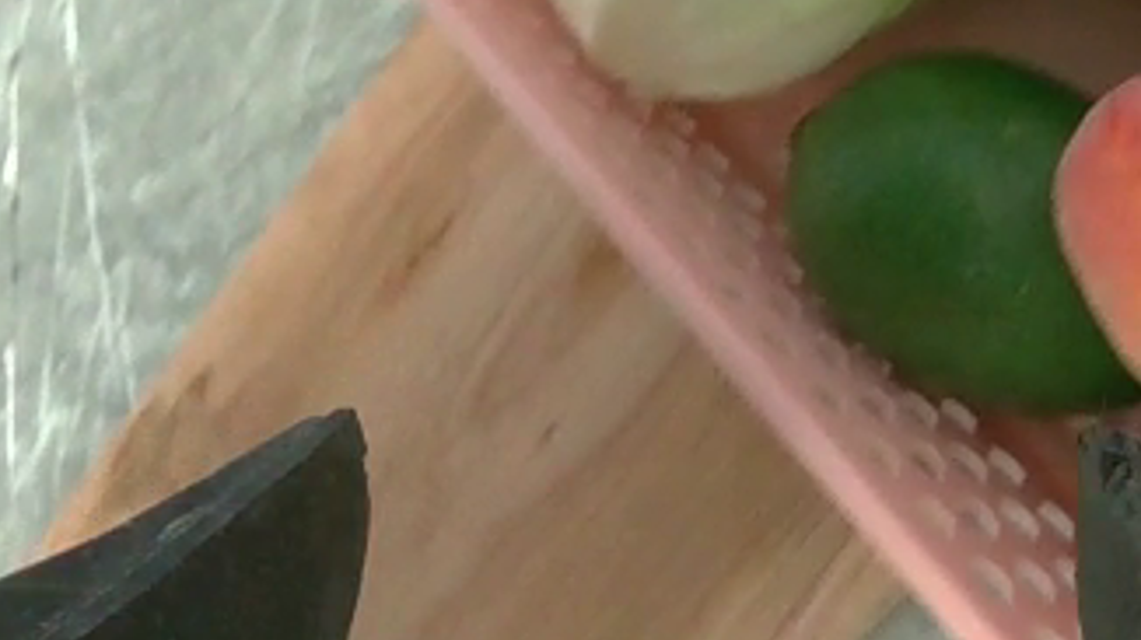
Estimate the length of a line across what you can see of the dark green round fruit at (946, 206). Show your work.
True size ≈ 6.6 cm
Opposite edges: (918, 59), (984, 406)
Apparent size = √((984 - 918)² + (406 - 59)²) = 353 px
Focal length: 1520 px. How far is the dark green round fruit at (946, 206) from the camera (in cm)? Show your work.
Depth = focal length × true size / apparent size = 1520 × 6.6 / 353 = 28.4 cm
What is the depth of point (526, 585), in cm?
37.3
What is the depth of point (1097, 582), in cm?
13.4
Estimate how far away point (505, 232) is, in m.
0.400
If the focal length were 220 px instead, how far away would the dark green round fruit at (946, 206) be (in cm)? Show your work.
Depth = focal length × true size / apparent size = 220 × 6.6 / 353 = 4.1 cm
